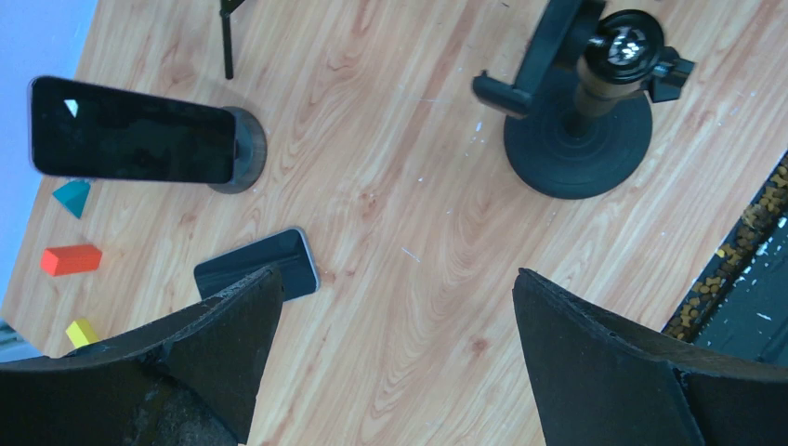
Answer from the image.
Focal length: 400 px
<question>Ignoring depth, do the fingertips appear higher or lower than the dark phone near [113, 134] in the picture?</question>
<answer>Lower.</answer>
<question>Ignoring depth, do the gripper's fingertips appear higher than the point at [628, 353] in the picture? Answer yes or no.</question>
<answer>Yes.</answer>
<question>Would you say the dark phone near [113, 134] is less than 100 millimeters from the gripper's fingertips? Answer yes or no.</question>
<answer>No.</answer>
